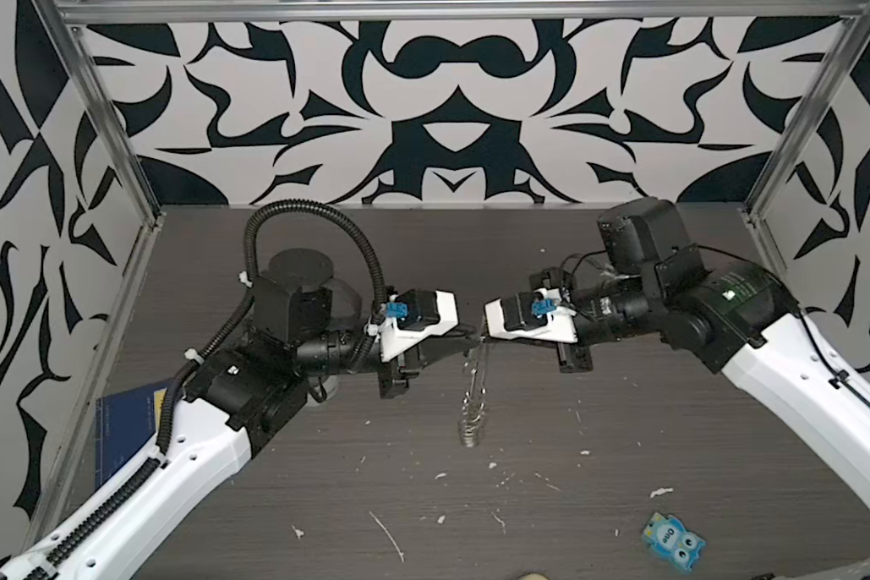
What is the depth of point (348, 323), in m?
0.612
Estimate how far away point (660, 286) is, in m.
0.542
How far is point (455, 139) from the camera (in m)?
1.164
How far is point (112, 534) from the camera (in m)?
0.440
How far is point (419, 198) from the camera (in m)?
1.262
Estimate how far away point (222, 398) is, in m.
0.532
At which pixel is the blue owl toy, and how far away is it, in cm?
(668, 535), 83.4 cm
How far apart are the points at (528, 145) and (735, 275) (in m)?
0.695
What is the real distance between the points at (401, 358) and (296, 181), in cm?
71.1
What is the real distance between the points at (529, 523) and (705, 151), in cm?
76.0
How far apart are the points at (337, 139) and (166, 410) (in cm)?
74.1
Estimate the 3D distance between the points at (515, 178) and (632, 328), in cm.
68.1
